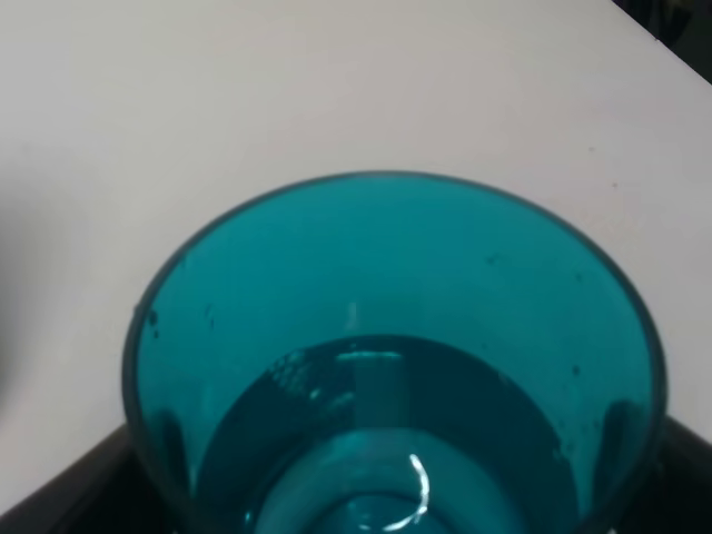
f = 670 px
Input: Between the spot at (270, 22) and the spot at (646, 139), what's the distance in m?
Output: ~0.206 metres
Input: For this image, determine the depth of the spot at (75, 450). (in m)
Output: ~0.187 metres
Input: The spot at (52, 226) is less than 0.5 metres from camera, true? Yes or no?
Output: yes
